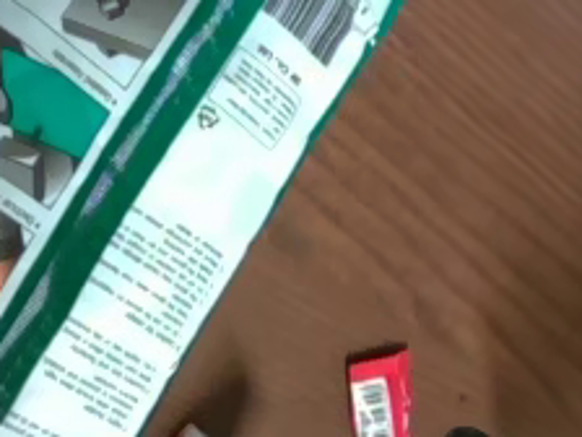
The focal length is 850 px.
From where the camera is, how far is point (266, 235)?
1.084ft

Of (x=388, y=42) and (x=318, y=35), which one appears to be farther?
(x=388, y=42)

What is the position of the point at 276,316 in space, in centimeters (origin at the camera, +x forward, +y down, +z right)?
(33.8, 3.8, -0.7)

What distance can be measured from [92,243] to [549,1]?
0.241 metres

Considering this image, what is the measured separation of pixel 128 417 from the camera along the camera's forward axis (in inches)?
11.58

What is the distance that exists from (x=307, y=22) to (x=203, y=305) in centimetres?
10.9

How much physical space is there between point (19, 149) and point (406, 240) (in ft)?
0.581

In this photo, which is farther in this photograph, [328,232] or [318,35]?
[328,232]

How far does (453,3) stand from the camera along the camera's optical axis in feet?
1.217

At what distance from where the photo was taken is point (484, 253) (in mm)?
398

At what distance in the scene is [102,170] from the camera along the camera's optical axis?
0.900 ft

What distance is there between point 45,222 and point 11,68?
0.166 feet

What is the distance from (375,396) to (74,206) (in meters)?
0.157

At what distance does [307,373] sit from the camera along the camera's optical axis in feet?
1.150

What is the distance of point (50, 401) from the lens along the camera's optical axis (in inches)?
10.78

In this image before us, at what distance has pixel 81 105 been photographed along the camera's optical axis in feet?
0.873

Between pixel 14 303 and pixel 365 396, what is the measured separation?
0.520 feet

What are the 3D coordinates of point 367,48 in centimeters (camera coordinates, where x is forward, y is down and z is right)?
(33.4, -6.5, 2.7)

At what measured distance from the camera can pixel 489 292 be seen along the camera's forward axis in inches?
15.85

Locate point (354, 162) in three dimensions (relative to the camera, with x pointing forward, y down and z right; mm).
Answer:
(350, -23, 23)
